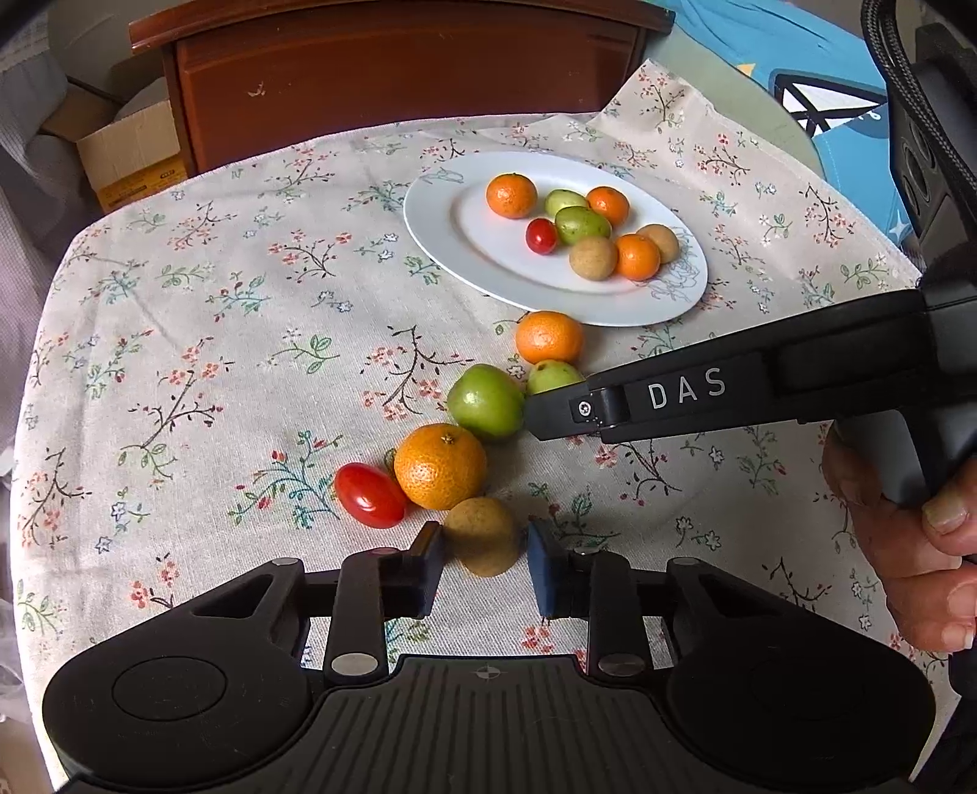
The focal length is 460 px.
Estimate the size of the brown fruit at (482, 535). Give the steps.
Real span ≈ 3.0 cm
Endpoints: (459, 503), (507, 570)
Span in pixels = √((507 - 459)² + (570 - 503)²) = 82 px
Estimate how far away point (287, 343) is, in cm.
21.4
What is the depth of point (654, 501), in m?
0.189
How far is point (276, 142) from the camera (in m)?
0.304
